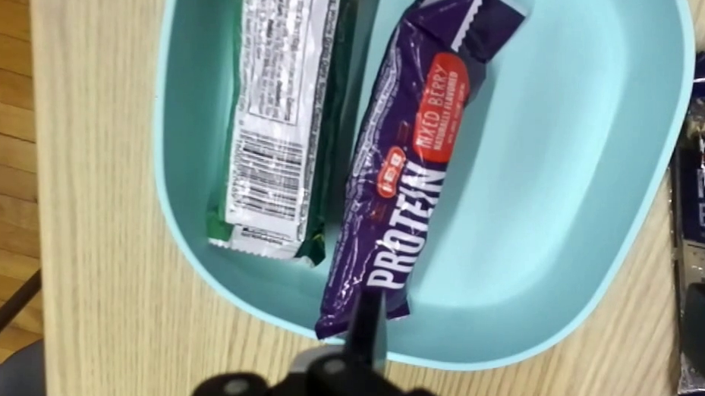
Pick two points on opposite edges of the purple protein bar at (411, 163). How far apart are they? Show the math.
Real size ≈ 3.4 cm
Endpoints: (357, 142), (445, 176)
Size in pixels = √((445 − 357)² + (176 − 142)²) = 94 px
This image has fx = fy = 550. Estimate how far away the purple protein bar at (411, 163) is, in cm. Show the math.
Depth = focal length × real size ÷ size in pixels = 550 × 3.4 ÷ 94 = 19.9 cm
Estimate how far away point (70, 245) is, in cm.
26.3
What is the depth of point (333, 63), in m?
0.194
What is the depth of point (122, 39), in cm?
22.8
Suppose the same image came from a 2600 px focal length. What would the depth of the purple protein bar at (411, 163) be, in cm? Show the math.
Depth = focal length × real size ÷ size in pixels = 2600 × 3.4 ÷ 94 = 94.0 cm
